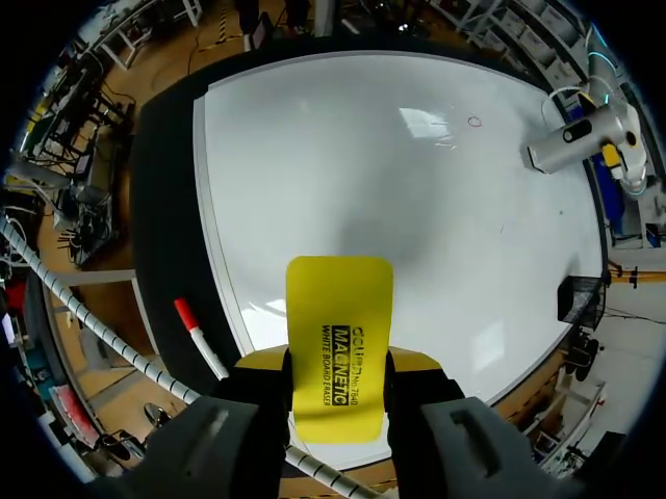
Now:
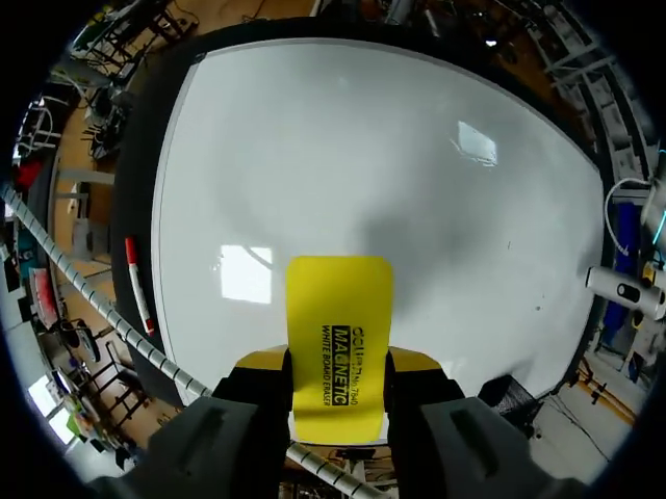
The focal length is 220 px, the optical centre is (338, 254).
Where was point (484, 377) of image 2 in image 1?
[555, 283]
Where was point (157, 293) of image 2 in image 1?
[243, 343]
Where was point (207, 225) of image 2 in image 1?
[297, 236]
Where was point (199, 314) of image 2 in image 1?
hidden
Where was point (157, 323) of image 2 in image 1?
hidden
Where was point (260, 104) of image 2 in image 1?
[304, 113]
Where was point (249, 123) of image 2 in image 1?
[301, 130]
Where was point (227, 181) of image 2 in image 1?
[304, 186]
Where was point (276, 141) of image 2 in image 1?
[339, 140]
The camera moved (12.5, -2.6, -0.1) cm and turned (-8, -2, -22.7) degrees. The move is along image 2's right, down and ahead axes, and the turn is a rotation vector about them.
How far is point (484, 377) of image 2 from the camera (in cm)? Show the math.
In image 1: (555, 283)
Lens distortion: too large to triangulate
Estimated depth ≈ 24.6 cm
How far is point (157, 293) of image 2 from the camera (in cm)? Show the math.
In image 1: (243, 343)
Lens distortion: too large to triangulate
Estimated depth ≈ 21.4 cm
